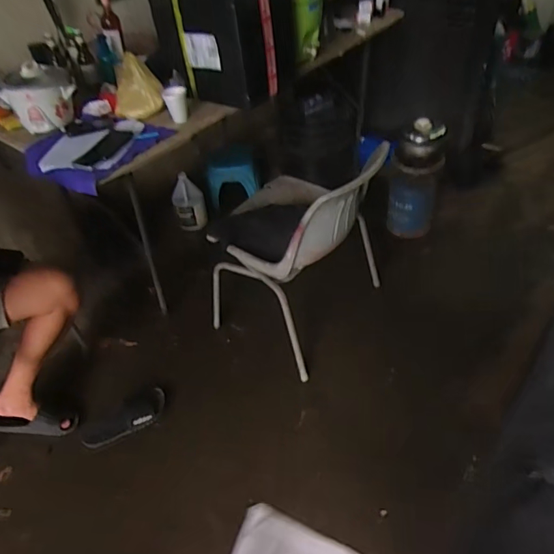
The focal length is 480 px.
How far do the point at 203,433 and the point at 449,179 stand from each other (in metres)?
1.78

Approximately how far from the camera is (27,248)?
221.8cm

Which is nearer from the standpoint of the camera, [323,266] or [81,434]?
[81,434]

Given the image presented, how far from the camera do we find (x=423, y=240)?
7.527ft

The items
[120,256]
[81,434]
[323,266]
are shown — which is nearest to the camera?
[81,434]

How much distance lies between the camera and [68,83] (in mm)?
1645

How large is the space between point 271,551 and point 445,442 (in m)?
1.53

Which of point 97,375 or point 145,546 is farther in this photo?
point 97,375

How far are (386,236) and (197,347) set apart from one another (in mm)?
1051

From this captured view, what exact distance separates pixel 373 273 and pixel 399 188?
48.7 centimetres

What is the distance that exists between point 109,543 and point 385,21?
244.4 centimetres

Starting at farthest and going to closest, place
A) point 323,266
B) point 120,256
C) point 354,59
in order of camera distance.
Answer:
point 354,59 → point 120,256 → point 323,266

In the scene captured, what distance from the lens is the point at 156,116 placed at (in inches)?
65.75

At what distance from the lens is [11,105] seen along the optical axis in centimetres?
155.4

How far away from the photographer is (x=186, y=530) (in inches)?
57.85

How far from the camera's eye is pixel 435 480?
1733 millimetres

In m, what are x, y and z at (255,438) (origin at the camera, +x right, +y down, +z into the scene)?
(-0.075, 0.558, 1.667)

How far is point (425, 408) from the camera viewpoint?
6.522 ft

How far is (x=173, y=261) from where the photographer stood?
6.720ft

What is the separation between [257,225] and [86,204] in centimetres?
82.4

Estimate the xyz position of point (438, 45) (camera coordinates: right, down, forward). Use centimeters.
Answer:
(77.7, -111.2, 231.9)

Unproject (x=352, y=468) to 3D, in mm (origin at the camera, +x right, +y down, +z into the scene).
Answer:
(277, 705, 1782)
